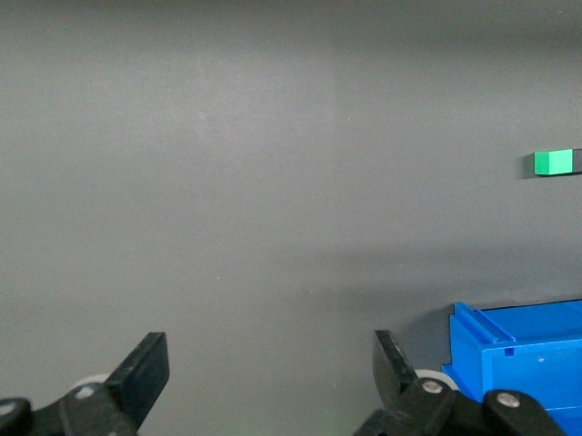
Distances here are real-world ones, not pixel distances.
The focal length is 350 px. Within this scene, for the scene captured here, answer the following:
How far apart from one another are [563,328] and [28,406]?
630 mm

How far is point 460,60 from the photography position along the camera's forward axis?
1.772 feet

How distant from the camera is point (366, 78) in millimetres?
546

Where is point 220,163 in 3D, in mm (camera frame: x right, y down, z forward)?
(-119, -94, 572)

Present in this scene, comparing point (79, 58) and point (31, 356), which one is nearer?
point (79, 58)

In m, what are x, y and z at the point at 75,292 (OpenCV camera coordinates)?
(-0.381, 0.124, 0.611)

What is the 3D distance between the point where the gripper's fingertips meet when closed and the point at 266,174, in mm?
433

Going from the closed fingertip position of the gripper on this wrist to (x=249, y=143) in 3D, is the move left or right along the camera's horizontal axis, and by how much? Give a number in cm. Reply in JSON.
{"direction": "left", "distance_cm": 6.1}

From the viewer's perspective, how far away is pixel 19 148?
1.871 ft

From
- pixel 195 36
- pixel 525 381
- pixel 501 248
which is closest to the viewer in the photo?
pixel 195 36

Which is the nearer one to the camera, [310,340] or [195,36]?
[195,36]

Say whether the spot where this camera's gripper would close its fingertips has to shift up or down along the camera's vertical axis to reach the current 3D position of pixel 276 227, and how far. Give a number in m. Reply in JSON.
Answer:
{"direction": "up", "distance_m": 0.053}

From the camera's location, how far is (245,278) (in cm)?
60.3

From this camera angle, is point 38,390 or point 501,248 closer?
point 501,248

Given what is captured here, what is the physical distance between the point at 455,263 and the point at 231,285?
382 mm

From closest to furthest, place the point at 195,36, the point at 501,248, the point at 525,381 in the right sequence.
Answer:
1. the point at 195,36
2. the point at 501,248
3. the point at 525,381

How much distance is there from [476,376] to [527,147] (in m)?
0.37

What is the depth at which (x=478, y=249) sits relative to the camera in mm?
589

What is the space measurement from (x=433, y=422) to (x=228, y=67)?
0.56m

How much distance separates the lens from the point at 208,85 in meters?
0.55

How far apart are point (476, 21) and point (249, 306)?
581mm

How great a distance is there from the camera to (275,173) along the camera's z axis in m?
0.57

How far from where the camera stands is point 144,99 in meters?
0.56

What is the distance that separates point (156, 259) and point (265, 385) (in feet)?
0.98

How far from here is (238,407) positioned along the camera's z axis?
0.64 metres

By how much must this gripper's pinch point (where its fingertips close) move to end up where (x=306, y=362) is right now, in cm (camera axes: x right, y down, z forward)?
(3.4, 19.0, 46.3)

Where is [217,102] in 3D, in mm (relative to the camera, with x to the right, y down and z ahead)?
(-120, -189, 556)
